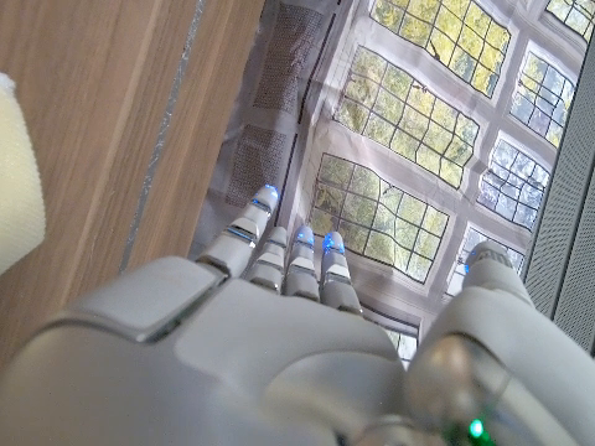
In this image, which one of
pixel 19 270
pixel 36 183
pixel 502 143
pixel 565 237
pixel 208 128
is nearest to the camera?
pixel 36 183

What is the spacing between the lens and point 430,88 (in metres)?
0.599

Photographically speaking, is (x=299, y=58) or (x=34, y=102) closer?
(x=34, y=102)

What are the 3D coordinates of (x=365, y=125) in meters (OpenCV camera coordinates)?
(0.145, -0.189, 0.573)

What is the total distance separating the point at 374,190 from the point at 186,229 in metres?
0.374

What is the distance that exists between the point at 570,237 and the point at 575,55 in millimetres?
955

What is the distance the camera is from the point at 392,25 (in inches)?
23.27

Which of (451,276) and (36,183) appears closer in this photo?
(36,183)

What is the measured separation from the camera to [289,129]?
1.931ft

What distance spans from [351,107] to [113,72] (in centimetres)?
42.9

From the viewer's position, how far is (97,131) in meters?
0.251

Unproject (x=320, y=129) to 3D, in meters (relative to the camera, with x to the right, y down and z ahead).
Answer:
(0.051, -0.178, 0.574)

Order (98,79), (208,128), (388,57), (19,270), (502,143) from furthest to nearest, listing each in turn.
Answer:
(502,143) → (388,57) → (208,128) → (98,79) → (19,270)

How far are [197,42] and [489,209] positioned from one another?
69.5 cm

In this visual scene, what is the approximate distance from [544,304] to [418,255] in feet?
3.816

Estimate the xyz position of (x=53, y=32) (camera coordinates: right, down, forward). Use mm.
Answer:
(-145, -106, 192)

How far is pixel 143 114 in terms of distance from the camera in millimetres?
306

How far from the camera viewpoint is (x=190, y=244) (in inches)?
23.39

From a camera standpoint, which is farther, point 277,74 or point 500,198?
point 500,198

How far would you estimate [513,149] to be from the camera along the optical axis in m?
0.645

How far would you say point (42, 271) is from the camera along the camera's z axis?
9.32 inches

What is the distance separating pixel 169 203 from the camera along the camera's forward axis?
43.2cm

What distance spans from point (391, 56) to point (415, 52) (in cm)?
6.3
